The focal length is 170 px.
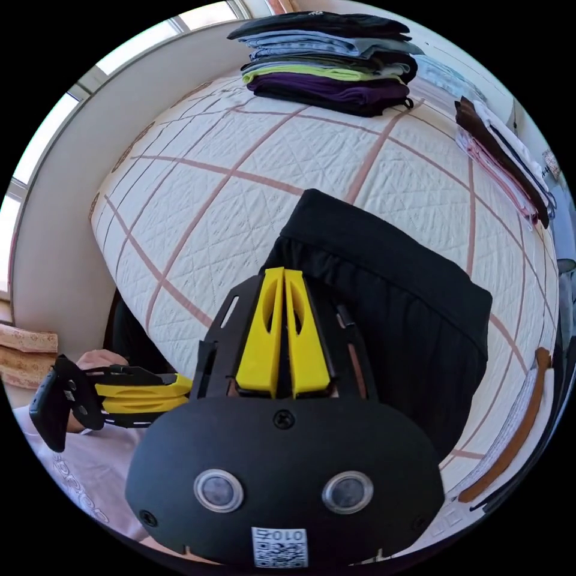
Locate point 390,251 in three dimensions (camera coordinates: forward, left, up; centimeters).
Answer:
(14.9, -10.4, 4.3)

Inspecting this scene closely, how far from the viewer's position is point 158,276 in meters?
0.20

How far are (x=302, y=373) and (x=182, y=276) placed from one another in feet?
0.64

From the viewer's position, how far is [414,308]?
0.14 m

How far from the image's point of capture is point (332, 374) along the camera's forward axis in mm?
62

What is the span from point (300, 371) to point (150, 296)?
246mm

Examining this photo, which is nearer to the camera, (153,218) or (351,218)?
(351,218)

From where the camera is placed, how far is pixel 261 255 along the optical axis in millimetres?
173

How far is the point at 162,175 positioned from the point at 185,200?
0.15 metres

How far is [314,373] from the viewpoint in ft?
0.21

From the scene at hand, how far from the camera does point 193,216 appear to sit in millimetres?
201

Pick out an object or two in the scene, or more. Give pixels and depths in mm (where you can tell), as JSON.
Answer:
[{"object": "quilted bed", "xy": [240, 180], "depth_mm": 195}, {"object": "folded black shirt", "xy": [396, 312]}]

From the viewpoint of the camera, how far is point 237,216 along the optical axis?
18.6 centimetres

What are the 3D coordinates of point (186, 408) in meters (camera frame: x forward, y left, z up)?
(0.045, 0.036, -0.040)

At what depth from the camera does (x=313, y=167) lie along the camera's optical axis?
0.18 m

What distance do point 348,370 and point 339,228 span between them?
0.14m

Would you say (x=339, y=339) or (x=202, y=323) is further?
(x=202, y=323)

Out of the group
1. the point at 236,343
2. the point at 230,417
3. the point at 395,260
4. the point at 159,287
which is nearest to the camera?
the point at 230,417
